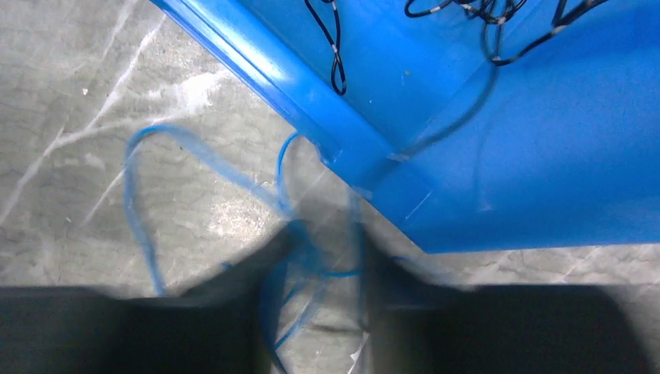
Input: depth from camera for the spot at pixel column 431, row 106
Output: 13.9 centimetres from the camera.
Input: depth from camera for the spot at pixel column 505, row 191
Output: 6.8 centimetres from the camera.
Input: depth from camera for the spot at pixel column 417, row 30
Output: 13.3 centimetres from the camera.
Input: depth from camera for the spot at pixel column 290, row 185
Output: 15.0 centimetres from the camera.
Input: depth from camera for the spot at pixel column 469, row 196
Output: 7.5 centimetres from the camera.
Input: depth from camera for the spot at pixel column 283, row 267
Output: 11.0 centimetres from the camera.
